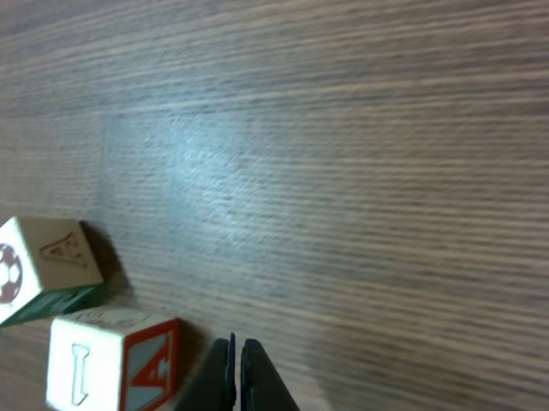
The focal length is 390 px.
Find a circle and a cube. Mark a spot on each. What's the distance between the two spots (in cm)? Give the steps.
Circle: pixel (2, 263), depth ≈ 13.8 cm
Cube: pixel (37, 270), depth ≈ 13.2 cm
Difference in the image plane ≈ 1.6 cm
Depth difference = 13.8 - 13.2 = 0.6 cm
Distance = √(difference in the image plane² + depth difference²) = √(1.6² + 0.6²) = 1.7 cm
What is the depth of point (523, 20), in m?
0.100
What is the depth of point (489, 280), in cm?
10.1
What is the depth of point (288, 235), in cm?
12.5
